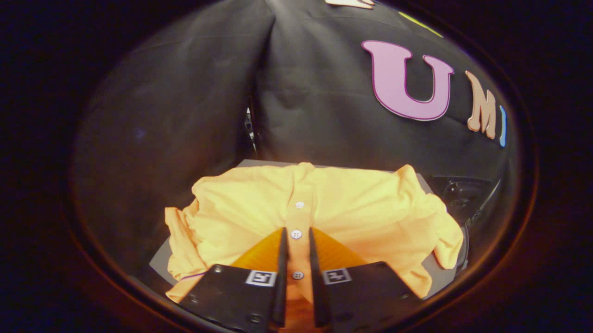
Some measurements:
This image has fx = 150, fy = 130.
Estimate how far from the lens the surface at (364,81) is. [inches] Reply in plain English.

The surface at (364,81) has a depth from the camera of 13.2 inches.

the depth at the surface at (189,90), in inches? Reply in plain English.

The surface at (189,90) lies at roughly 7.5 inches from the camera.

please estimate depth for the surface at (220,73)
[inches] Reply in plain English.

The camera is separated from the surface at (220,73) by 9.0 inches.

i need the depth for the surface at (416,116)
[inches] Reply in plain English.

The surface at (416,116) sits 13.4 inches from the camera.

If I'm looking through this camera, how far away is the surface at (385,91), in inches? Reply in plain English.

The image puts the surface at (385,91) at a depth of 13.1 inches.

